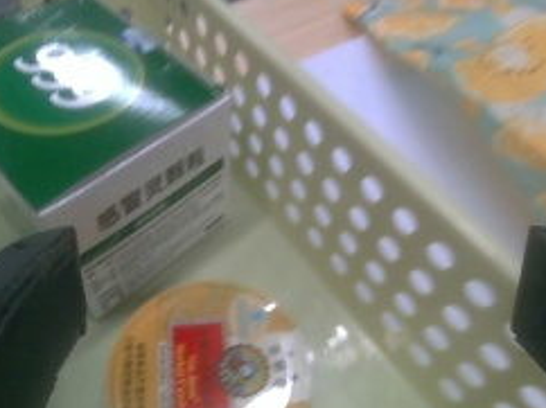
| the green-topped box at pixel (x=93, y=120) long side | 4.4 inches. |
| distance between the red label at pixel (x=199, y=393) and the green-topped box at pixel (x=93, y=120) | 3.8 inches. |
